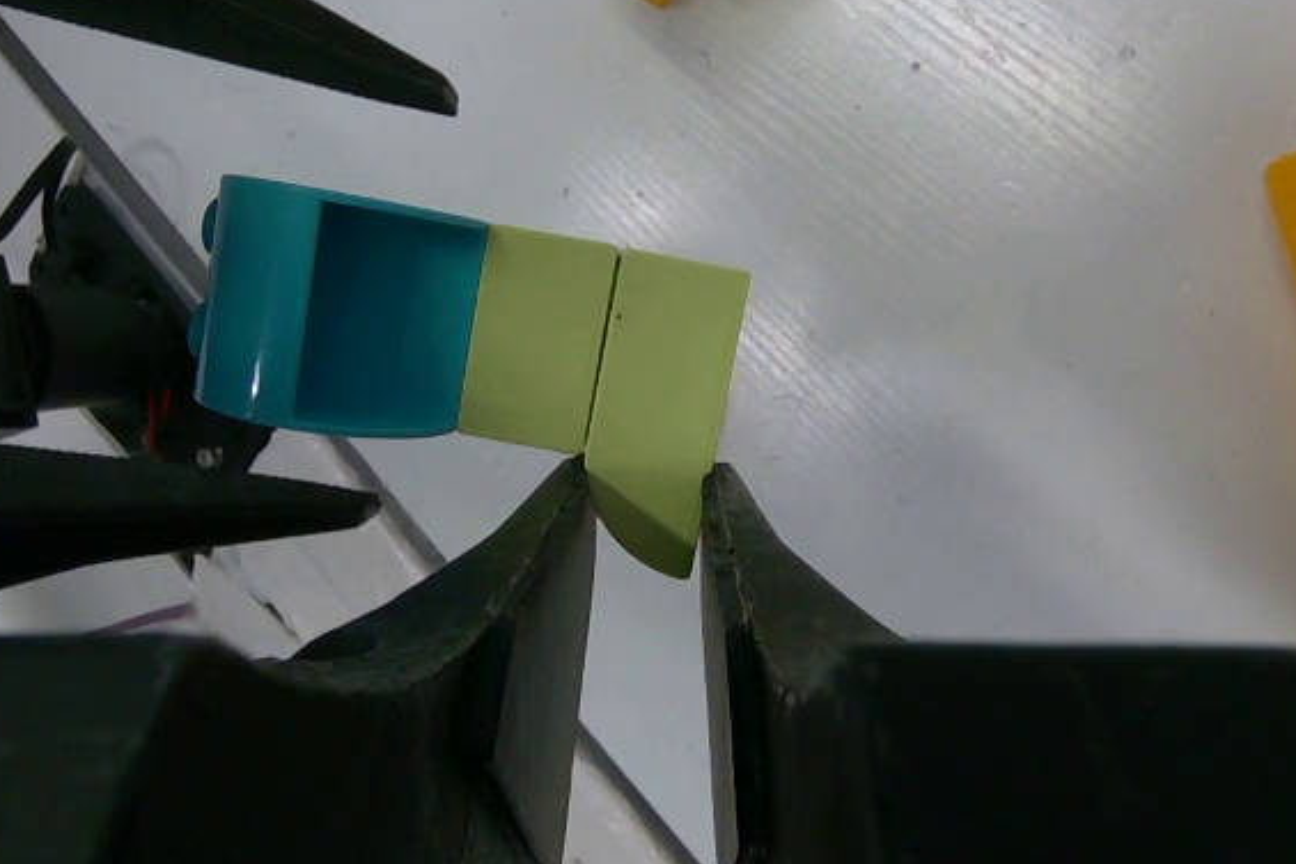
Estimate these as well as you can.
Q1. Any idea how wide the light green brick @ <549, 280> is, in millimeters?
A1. 19

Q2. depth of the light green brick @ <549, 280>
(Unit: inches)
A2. 5.2

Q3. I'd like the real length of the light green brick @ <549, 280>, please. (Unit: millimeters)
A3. 31

